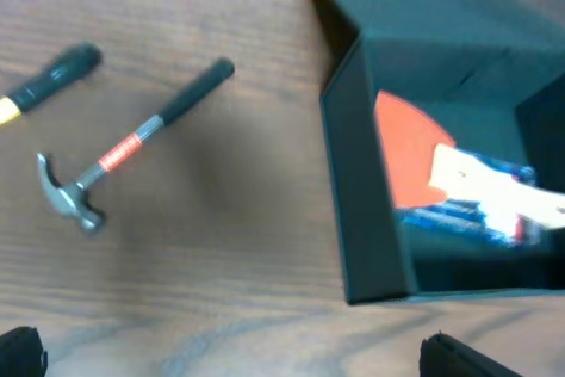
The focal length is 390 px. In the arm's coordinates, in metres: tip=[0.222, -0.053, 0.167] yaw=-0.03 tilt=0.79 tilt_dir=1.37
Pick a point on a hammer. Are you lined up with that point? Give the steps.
Hammer: pixel (68, 197)
Where the gripper would land if lowered vertically: (187, 347)
Offset right in the image: about -0.088 m
Offset up in the image: about 0.098 m
Image right, in the arm's axes = (cos(yaw), sin(yaw)) = (cos(-0.03), sin(-0.03)) = (1.000, -0.030)
Image up, in the arm's axes = (-sin(yaw), cos(yaw)) = (0.030, 1.000)
Move = offset right * image right + offset up * image up = -0.088 * (1.000, -0.030) + 0.098 * (0.030, 1.000) = (-0.085, 0.101) m
Goal = tip + move = (0.222, -0.053) + (-0.085, 0.101) = (0.137, 0.048) m
Distance to move = sqrt((-0.085)^2 + 0.101^2) = 0.132 m
Lined up (within 0.02 m)? 0.132 >= 0.02, so no
